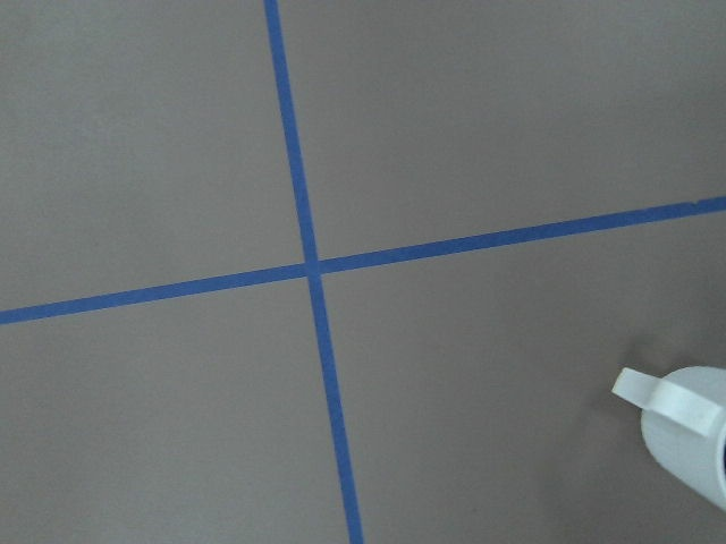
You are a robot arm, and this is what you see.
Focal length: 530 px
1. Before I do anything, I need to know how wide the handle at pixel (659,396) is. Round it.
Something like 2 centimeters.
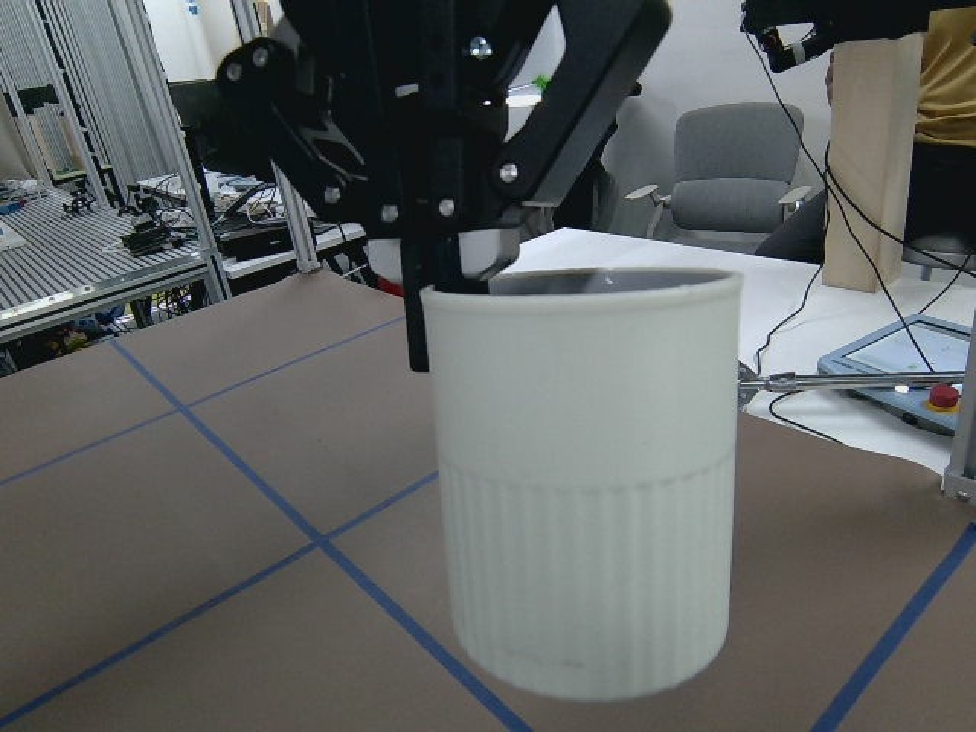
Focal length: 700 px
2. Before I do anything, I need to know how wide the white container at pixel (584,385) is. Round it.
Something like 7 centimeters.
